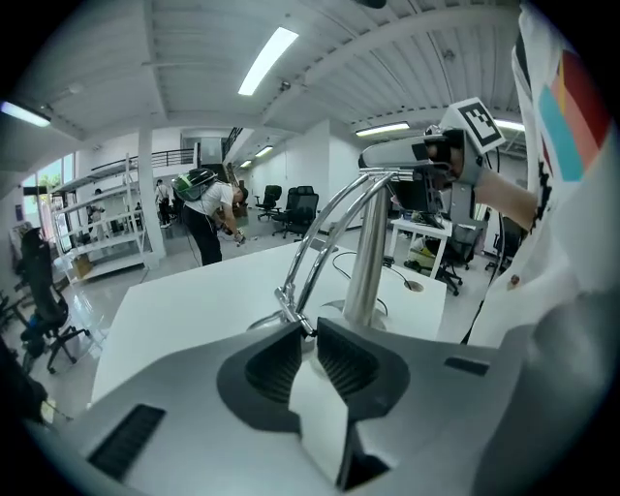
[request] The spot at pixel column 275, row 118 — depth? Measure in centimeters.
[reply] Roughly 268.9 centimeters.
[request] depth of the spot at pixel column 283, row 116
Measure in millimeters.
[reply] Maybe 2658 millimeters.
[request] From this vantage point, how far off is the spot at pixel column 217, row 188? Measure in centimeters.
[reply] I'd say 128.6 centimeters.
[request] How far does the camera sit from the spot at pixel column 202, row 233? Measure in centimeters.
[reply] About 138.9 centimeters from the camera.
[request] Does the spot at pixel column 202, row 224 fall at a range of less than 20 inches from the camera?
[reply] no
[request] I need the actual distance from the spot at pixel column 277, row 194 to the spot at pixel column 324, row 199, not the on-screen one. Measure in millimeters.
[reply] Just about 1507 millimeters.
